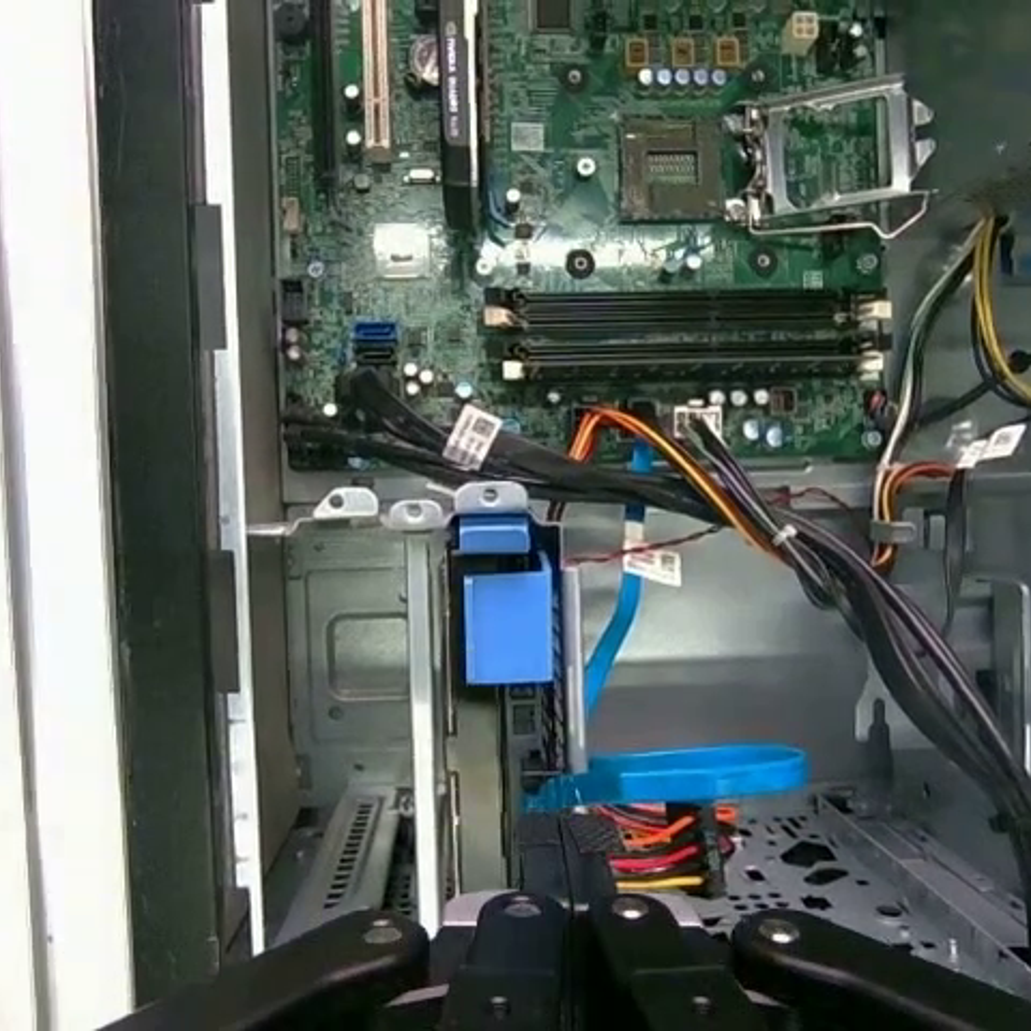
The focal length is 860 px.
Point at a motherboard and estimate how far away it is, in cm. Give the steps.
Position in the image: (523, 213)
Endpoints: (278, 229), (873, 229)
Span in pixels = 873 - 278 = 595 px
Physical span ≈ 24.0 cm
Distance from the camera = focal length × physical span / span in pixels = 860 × 24.0 / 595 = 34.7 cm
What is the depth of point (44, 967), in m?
0.357
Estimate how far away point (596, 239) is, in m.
0.344
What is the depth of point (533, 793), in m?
0.210
